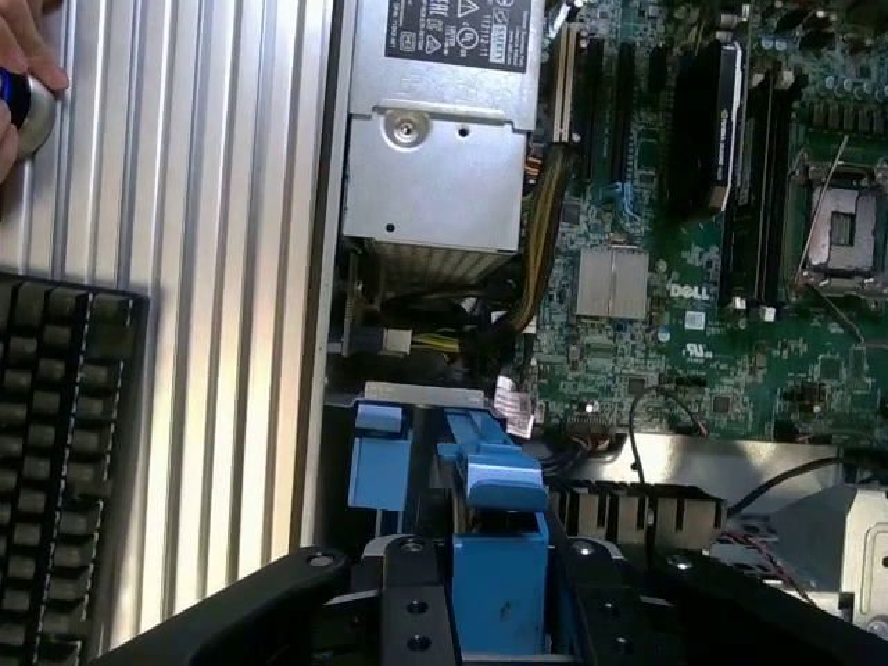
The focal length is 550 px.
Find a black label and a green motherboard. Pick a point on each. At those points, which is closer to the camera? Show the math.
Black label: at (473, 33), depth ≈ 19.2 cm
Green motherboard: at (802, 375), depth ≈ 35.8 cm
Depths: 19.2 < 35.8
Closer to the camera: black label
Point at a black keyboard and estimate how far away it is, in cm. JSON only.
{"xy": [72, 346], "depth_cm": 31.6}
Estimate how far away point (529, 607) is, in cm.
11.3
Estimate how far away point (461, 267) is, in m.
0.239
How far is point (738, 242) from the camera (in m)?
0.337
